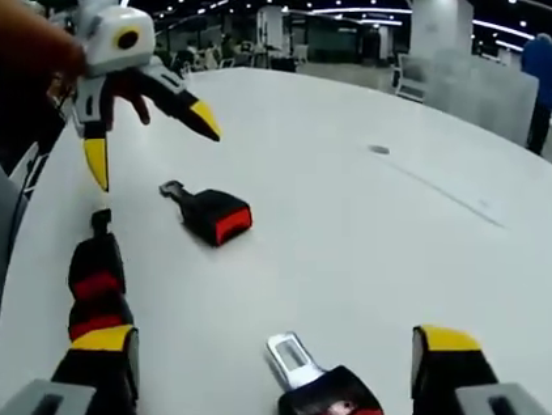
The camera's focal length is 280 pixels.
Tell me the distance from the viewpoint to point column 277, row 177.
a) 67.6 cm b) 21.1 cm c) 37.8 cm
c)
Report the depth value at point column 436, row 193.
a) 74.2 cm b) 35.5 cm
b)
Check the photo: how much farther is point column 476, row 111 than point column 474, row 318?
a) 57.8 cm b) 86.5 cm
a)
i need the depth for point column 170, row 26
a) 2030.6 cm b) 476.3 cm c) 1252.3 cm d) 772.3 cm
b)
Need depth of point column 186, row 343 from the camera.
a) 17.3 cm b) 37.3 cm c) 8.1 cm d) 80.2 cm
a)
